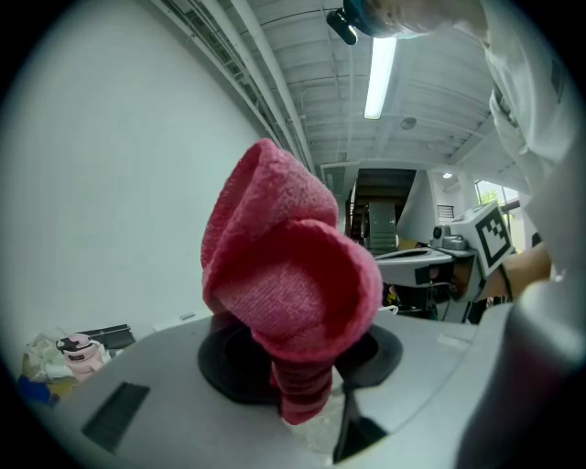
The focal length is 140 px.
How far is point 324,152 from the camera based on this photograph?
93.97 inches

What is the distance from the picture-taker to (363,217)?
8.630 ft

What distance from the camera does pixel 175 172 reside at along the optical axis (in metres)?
0.682

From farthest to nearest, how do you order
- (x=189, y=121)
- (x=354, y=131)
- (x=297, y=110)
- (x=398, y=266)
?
(x=354, y=131) → (x=297, y=110) → (x=189, y=121) → (x=398, y=266)

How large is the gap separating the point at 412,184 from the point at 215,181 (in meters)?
3.748

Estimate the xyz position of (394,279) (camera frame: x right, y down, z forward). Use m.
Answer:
(0.116, 0.054, 0.135)

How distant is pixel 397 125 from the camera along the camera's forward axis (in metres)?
1.406

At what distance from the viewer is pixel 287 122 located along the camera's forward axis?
146.8 centimetres

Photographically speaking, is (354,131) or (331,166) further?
(331,166)

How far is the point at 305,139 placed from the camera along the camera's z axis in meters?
1.752

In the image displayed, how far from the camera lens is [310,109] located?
149.8 cm

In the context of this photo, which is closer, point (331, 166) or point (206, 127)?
point (206, 127)

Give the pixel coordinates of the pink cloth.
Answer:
[287, 294]

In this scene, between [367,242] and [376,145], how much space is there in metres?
1.789

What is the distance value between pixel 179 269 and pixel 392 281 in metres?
1.054

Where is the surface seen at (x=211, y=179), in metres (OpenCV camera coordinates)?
(-0.671, -0.442, 0.978)

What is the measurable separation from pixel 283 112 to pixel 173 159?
131.4 cm

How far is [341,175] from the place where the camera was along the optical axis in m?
2.897
